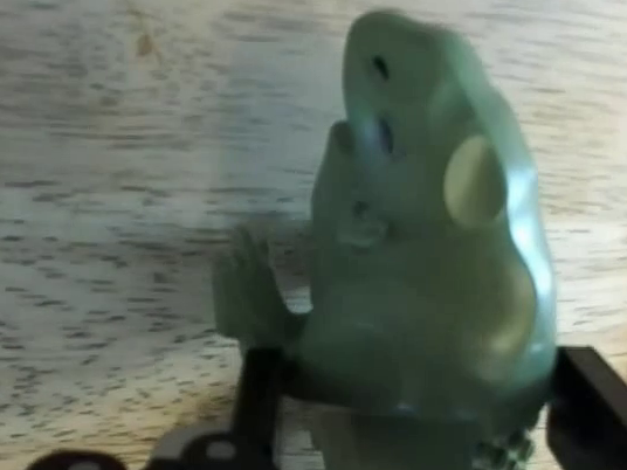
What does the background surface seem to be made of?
It seems to be wood, or something with a wood-grain finish.
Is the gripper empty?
No, there is a green figure between its fingers.
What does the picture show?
A glossy green toy-like figure with a raised hand and round spots is between dark gripper fingers, above a pale wood-grain surface.
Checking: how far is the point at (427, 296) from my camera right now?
14.3 centimeters
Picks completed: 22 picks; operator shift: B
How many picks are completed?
22 picks are completed.
